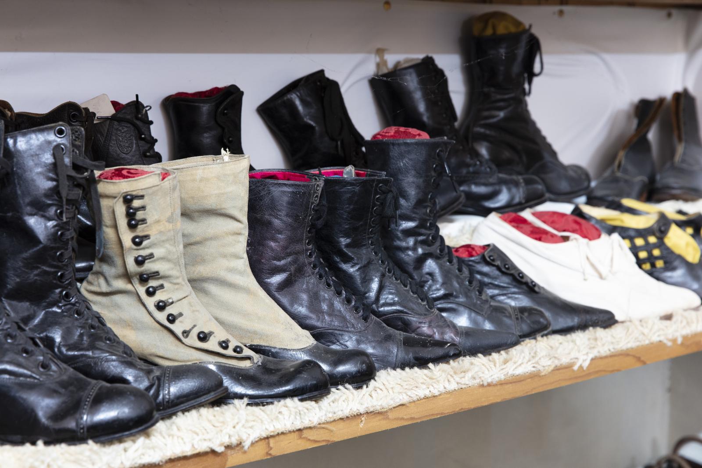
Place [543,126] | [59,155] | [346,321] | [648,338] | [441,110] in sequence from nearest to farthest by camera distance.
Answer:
[59,155] → [346,321] → [648,338] → [441,110] → [543,126]

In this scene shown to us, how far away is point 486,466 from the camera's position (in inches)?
53.3

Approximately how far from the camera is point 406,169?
101cm

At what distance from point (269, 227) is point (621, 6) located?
1352 mm

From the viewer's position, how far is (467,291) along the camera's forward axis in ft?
3.47

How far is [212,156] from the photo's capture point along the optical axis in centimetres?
87

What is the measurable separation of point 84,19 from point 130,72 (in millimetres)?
98

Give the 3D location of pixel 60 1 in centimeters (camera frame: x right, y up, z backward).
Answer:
(-42, 34, -99)

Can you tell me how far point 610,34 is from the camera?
5.81 ft

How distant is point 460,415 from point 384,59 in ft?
2.31

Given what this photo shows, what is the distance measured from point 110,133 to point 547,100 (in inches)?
44.6

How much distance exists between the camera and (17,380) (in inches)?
24.9

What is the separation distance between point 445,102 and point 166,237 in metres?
0.77

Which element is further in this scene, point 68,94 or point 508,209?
point 508,209

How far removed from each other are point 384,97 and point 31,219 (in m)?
0.79

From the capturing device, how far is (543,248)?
1.22m

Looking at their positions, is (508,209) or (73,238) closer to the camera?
(73,238)

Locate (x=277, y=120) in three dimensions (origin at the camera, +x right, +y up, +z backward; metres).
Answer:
(-0.13, 0.19, -1.17)

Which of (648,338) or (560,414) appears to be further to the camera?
(560,414)

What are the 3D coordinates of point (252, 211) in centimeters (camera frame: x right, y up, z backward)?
(-12, 3, -84)

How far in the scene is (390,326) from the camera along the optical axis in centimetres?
98

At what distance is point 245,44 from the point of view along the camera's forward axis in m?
1.17

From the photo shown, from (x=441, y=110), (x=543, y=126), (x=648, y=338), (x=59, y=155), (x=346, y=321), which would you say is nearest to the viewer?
(x=59, y=155)
